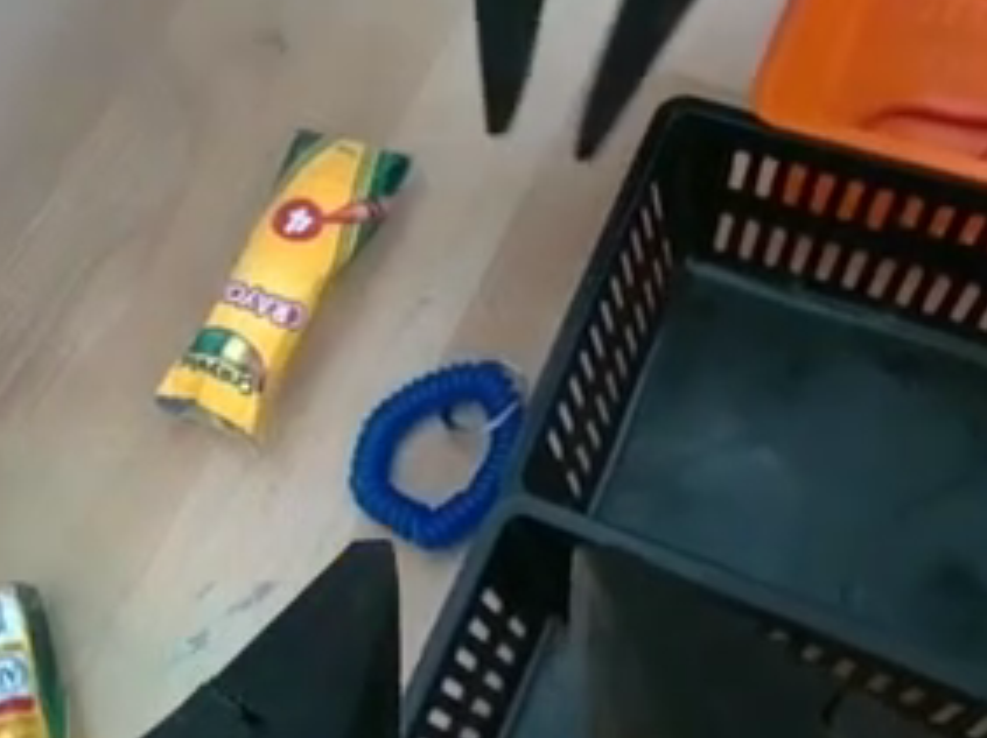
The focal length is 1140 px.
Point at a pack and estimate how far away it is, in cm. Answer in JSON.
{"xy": [278, 281], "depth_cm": 30.6}
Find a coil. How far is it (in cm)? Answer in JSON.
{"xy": [442, 452], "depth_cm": 30.6}
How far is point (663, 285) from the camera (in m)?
0.31
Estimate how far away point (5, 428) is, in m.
0.33
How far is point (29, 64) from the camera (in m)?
0.39
